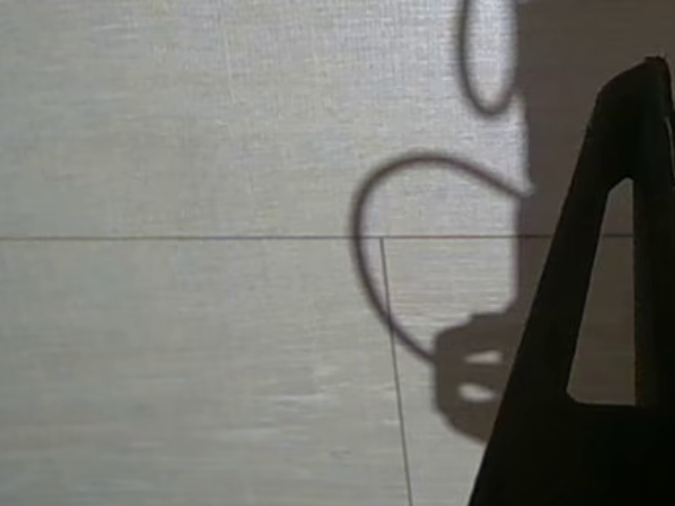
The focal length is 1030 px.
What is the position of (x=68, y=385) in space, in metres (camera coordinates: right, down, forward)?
(-0.133, 0.067, 0.587)

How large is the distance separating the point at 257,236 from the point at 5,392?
0.174m

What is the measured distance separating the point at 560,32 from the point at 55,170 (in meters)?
0.249

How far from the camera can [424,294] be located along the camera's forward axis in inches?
20.01

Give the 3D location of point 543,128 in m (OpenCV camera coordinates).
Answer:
(0.093, -0.056, 0.453)

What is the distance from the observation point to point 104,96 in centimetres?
49.8

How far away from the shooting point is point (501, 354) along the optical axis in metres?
0.516

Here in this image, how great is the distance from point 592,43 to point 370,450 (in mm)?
253

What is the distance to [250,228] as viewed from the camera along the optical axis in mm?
513

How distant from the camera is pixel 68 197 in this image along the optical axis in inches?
20.85

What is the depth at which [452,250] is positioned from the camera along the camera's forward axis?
1.617 feet

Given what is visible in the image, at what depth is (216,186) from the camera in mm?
507

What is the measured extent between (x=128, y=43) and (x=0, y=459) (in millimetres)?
262

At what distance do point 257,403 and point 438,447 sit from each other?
9.6 cm

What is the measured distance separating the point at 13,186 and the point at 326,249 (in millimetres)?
151

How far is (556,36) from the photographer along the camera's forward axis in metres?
0.432

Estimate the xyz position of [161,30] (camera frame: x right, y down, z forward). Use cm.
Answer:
(-7.5, -9.9, 47.6)

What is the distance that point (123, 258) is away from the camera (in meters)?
0.540
